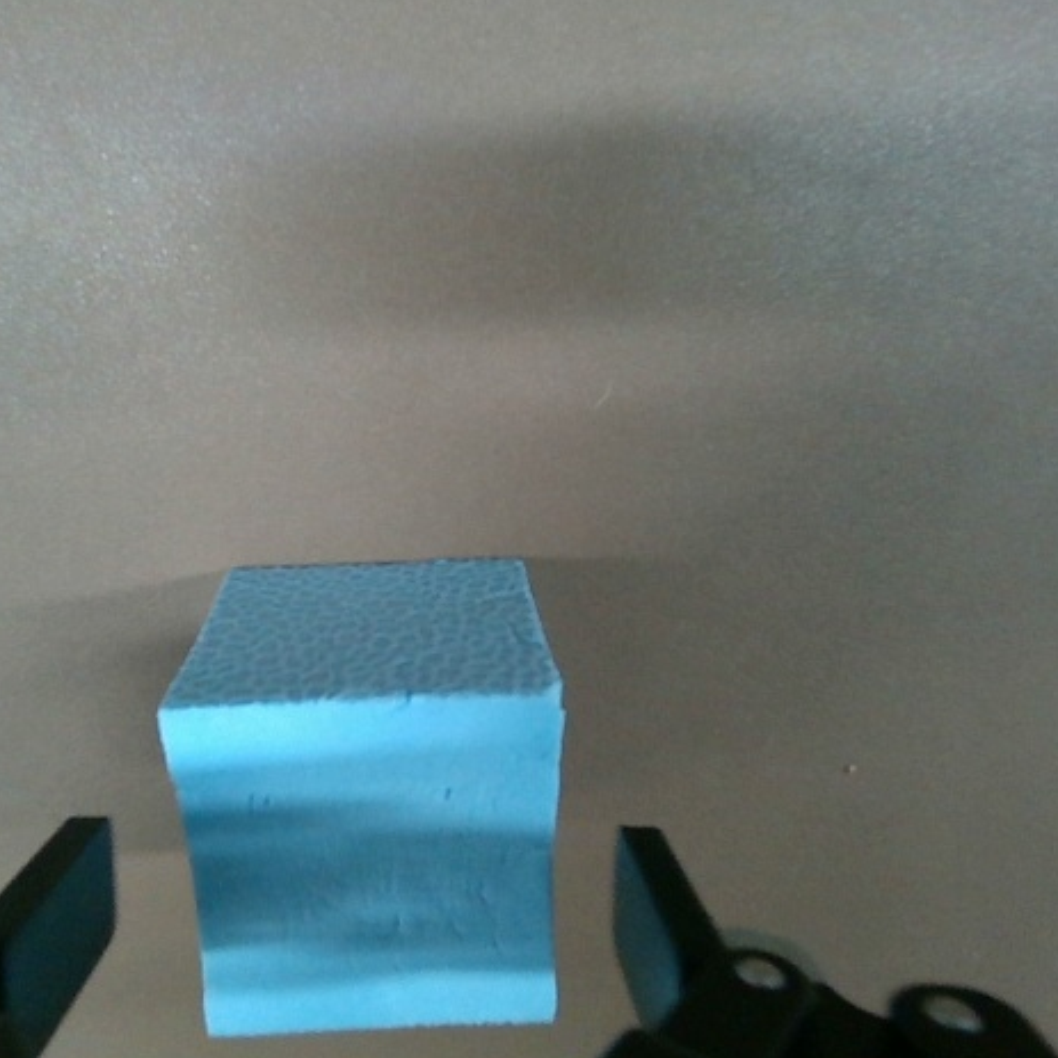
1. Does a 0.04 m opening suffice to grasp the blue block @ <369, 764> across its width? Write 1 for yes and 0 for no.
0
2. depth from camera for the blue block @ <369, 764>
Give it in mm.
121 mm
